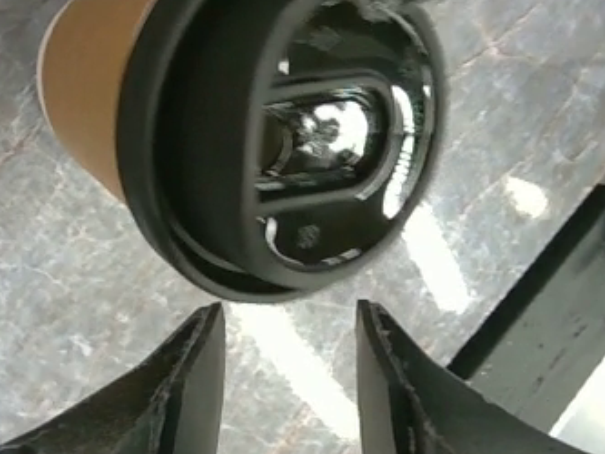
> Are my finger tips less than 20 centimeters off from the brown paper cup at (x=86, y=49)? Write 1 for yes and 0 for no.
1
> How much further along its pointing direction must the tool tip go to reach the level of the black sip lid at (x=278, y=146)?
2.5 centimeters.
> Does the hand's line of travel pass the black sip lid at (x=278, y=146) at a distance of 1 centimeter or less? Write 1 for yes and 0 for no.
0
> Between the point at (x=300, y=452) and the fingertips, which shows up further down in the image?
The point at (x=300, y=452).
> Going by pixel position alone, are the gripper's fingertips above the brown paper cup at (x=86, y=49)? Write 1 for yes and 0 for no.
0.
